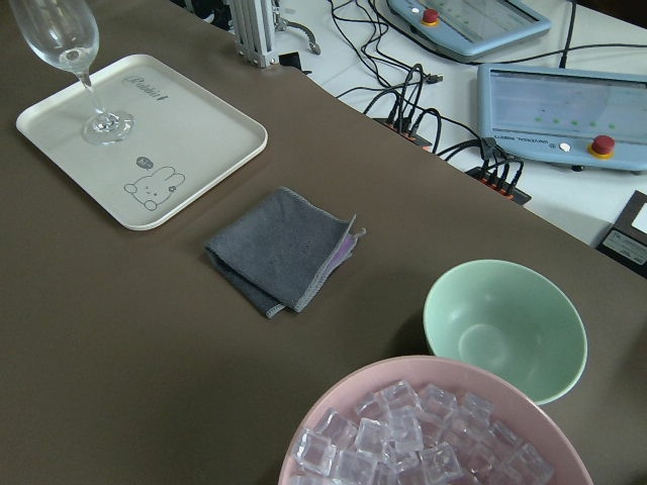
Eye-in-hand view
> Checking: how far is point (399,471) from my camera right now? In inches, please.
I'd say 13.0 in.
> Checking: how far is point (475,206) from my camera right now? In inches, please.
I'd say 21.4 in.
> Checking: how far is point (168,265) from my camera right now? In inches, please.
I'd say 19.9 in.
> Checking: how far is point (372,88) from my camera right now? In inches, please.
I'd say 33.4 in.
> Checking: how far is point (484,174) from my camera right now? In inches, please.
I'd say 25.9 in.
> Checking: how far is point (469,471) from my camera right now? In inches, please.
I'd say 13.4 in.
